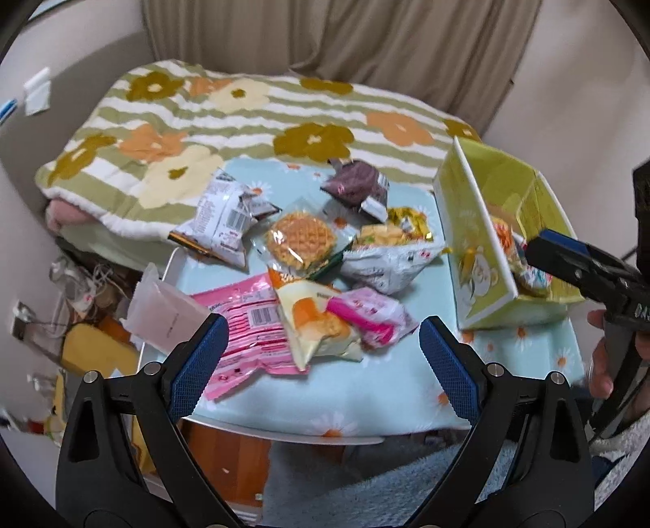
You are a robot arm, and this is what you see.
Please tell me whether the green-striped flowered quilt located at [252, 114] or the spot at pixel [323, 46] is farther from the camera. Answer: spot at pixel [323, 46]
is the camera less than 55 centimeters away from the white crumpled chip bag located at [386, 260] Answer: Yes.
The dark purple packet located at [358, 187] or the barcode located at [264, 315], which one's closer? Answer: barcode
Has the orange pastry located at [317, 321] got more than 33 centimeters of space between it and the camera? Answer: No.
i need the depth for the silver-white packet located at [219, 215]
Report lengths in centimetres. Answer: 27.9
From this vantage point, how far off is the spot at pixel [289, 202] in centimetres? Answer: 38.8
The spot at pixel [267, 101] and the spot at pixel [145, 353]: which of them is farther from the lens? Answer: spot at pixel [267, 101]
